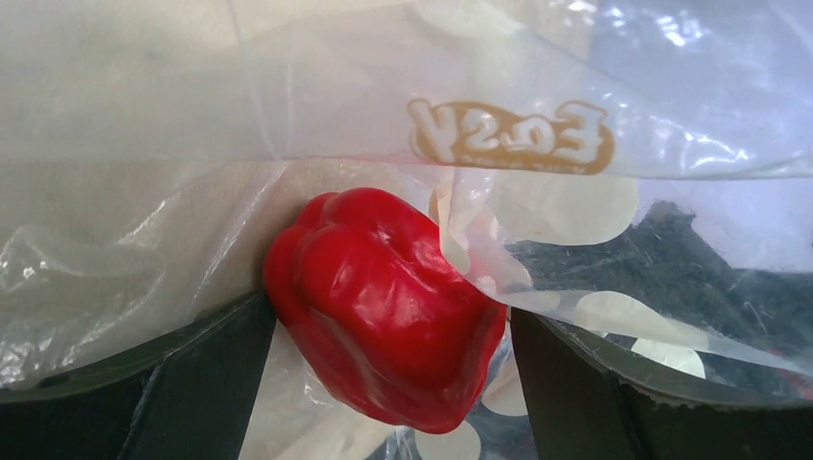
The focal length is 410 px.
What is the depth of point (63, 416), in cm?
5.7
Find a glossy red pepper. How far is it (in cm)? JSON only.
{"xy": [396, 328], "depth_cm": 10.9}
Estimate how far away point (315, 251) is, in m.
0.11
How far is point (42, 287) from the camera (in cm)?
9.3
